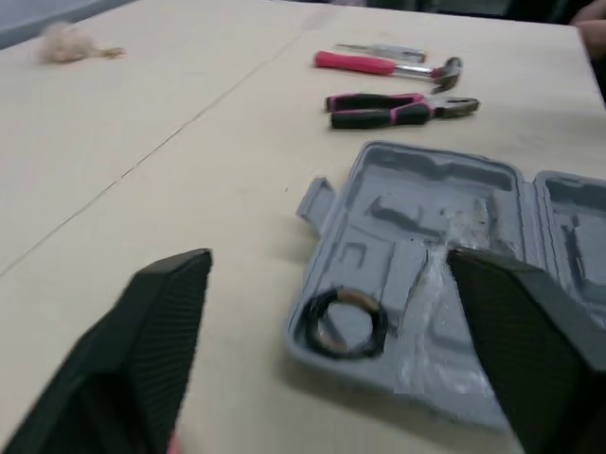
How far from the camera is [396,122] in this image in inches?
14.11

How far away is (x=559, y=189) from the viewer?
0.848 feet

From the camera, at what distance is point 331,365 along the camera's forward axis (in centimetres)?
17.0

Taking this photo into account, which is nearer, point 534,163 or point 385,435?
point 385,435

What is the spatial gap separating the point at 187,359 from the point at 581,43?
0.666m

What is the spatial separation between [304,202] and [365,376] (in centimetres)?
11.3

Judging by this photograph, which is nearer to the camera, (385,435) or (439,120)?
(385,435)

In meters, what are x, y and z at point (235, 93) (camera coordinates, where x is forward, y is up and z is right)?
(0.428, 0.155, -0.078)

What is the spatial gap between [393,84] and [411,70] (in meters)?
0.036

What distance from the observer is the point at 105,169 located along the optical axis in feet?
1.075

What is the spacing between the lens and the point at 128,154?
344 millimetres

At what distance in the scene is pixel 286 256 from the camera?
0.243 m

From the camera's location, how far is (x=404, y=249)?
232 mm

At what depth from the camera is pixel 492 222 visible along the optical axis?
0.249 meters

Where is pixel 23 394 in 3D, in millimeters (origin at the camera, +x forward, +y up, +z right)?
(186, -85, -141)

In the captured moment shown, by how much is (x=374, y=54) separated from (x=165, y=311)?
509mm

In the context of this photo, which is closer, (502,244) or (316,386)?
(316,386)

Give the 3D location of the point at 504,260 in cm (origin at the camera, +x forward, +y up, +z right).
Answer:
(8.3, -0.8, 4.5)

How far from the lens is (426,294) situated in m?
0.207

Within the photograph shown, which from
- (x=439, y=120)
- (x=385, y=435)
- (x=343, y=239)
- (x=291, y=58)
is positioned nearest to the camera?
(x=385, y=435)

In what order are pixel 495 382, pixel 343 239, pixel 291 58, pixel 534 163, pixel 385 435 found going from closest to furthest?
pixel 495 382
pixel 385 435
pixel 343 239
pixel 534 163
pixel 291 58

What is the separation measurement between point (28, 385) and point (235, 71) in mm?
404

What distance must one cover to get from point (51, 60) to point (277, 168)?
43.9 centimetres
